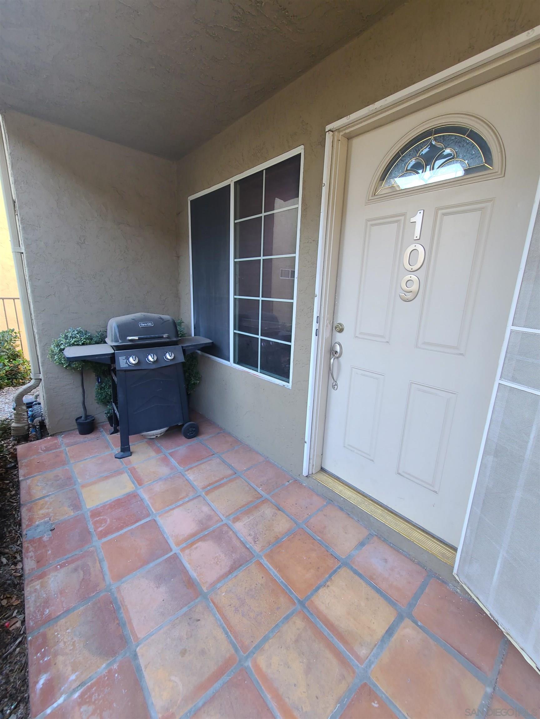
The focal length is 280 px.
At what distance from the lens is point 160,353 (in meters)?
2.47

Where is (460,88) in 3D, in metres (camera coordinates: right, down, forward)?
(0.86, -1.22, 1.28)

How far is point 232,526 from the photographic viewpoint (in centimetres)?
176

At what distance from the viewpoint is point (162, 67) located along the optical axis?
173 centimetres

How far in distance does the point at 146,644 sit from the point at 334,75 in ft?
9.75

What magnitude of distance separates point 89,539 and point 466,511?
2.02m

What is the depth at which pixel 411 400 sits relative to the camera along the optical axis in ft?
5.38

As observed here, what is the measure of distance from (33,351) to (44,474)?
116 cm

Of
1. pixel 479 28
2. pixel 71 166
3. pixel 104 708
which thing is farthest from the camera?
pixel 71 166

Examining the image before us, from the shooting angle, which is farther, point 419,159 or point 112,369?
point 112,369

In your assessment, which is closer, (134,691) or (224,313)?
(134,691)

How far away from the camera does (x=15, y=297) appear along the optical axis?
4711mm

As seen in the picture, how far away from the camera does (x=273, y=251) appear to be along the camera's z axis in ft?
7.20

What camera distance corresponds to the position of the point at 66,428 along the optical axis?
2.83 m

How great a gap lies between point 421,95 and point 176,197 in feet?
8.46

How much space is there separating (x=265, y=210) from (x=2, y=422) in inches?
132

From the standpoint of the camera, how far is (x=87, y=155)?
8.54 feet

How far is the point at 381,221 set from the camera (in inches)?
64.9

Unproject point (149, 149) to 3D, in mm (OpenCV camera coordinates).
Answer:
(-1190, -2085, 2814)

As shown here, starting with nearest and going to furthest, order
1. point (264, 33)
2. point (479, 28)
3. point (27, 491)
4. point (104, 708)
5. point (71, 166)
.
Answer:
point (104, 708)
point (479, 28)
point (264, 33)
point (27, 491)
point (71, 166)

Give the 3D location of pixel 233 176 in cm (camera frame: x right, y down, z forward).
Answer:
(-31, -155, 240)

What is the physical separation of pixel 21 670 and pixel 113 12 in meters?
2.91

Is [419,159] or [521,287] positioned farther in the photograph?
[419,159]
